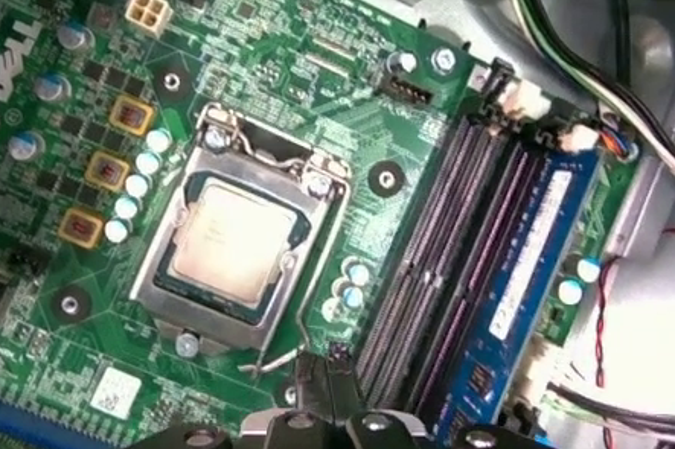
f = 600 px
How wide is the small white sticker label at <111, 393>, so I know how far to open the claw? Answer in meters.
Around 0.013m across.
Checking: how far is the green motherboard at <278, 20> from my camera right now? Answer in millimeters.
Maybe 194mm.
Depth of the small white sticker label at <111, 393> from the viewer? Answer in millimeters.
About 185mm from the camera.
